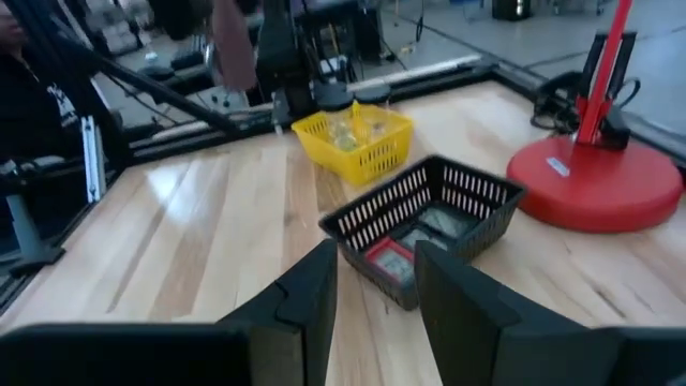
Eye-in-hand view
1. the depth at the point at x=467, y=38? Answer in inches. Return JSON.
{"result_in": 155.9}
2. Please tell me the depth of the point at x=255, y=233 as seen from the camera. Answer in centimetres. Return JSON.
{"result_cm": 41.7}
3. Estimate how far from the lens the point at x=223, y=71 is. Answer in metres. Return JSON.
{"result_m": 0.266}
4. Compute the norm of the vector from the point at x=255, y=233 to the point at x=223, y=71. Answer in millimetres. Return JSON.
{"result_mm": 206}
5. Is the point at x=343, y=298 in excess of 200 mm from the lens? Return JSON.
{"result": true}
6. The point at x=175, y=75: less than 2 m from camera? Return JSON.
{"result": true}
